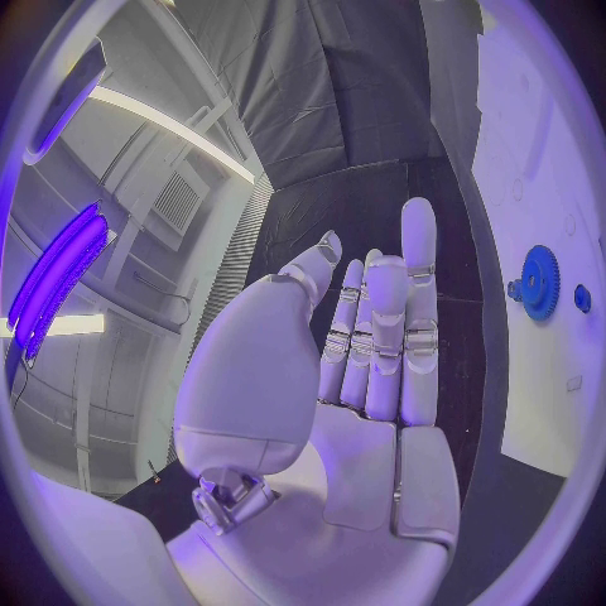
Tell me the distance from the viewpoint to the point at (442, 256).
Approximately 0.625 meters.
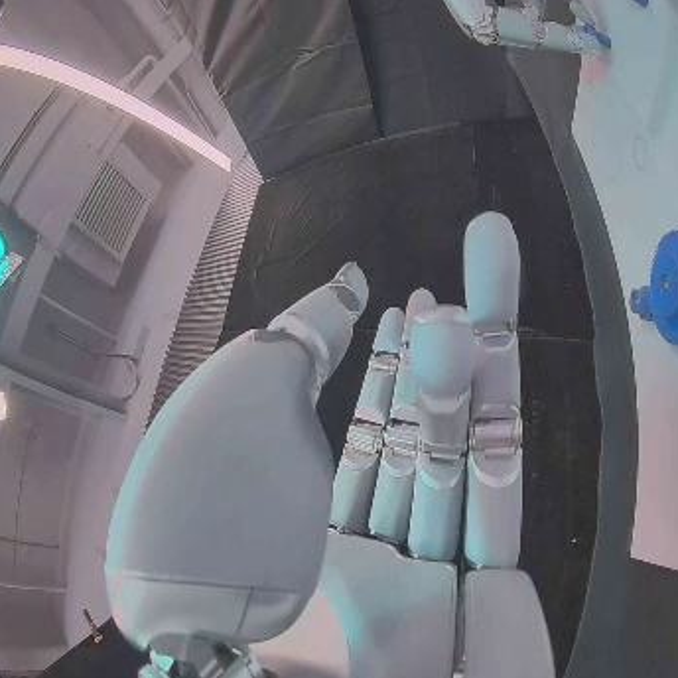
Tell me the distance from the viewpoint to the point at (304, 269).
Approximately 1.021 meters.
